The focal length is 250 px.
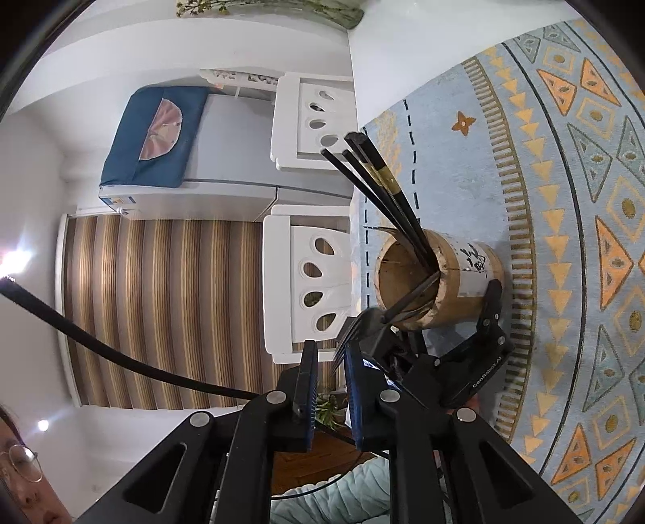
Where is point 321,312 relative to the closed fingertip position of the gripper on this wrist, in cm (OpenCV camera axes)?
(-0.6, 2.5, 43.7)

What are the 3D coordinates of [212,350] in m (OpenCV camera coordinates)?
(-0.714, 0.413, 1.438)

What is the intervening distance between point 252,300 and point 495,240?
1.475 m

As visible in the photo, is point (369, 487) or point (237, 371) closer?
point (369, 487)

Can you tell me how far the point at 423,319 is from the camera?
18.3 cm

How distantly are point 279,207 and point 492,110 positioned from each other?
46.1cm

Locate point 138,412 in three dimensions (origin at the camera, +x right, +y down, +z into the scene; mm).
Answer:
(-1284, 877, 1193)

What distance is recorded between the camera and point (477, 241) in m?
0.235

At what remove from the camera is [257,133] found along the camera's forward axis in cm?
90.0

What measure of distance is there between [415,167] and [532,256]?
0.222 metres

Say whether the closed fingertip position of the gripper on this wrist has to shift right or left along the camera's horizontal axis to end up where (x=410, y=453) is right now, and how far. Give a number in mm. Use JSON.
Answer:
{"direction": "right", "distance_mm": 21}

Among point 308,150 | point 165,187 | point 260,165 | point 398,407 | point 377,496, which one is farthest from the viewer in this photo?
point 260,165

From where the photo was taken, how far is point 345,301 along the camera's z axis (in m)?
0.575

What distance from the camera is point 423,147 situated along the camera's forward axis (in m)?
0.313

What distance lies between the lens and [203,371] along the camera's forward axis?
1411 millimetres

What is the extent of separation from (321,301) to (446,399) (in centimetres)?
41.4

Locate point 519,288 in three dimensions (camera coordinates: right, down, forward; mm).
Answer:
(203, 3, 200)

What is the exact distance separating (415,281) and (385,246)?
0.173ft

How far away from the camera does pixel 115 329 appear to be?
114.1 centimetres

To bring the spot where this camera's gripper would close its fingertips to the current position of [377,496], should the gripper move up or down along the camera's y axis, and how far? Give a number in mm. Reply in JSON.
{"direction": "down", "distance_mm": 244}

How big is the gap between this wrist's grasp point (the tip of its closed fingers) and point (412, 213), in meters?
0.102

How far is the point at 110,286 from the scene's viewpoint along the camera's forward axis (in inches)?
44.27

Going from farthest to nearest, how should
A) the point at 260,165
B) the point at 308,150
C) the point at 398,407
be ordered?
the point at 260,165 → the point at 308,150 → the point at 398,407

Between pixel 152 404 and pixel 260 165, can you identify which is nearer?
pixel 260 165

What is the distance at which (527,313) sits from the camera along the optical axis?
0.191m

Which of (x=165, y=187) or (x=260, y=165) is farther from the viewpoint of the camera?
(x=260, y=165)

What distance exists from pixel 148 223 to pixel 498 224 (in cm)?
165.9
